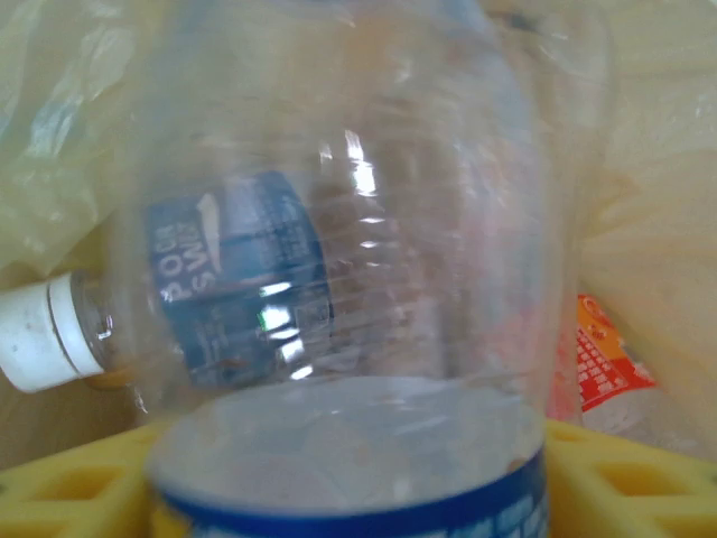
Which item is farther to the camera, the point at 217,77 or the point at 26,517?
the point at 217,77

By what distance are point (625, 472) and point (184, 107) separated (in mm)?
145

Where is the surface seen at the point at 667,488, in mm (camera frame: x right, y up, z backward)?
(48, -33, -66)

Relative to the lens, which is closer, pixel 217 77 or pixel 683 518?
pixel 683 518

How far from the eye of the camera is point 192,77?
0.141 meters

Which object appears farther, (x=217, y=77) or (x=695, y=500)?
(x=217, y=77)

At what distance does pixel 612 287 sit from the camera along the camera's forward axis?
0.161 metres

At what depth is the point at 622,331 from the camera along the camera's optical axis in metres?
0.161

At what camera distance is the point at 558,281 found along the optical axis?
123 mm

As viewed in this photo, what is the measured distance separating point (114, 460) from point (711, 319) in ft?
0.509

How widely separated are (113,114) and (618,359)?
0.191m

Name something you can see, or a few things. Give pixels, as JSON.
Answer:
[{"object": "blue-labelled bottle", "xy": [223, 297]}]

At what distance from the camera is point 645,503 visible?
57 mm

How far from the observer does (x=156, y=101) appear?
14.1 centimetres

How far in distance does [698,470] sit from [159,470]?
0.272 ft

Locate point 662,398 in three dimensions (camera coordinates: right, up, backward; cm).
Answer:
(10.2, -4.2, -14.3)

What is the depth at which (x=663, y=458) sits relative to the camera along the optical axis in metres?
0.069

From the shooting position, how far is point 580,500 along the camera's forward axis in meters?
0.064
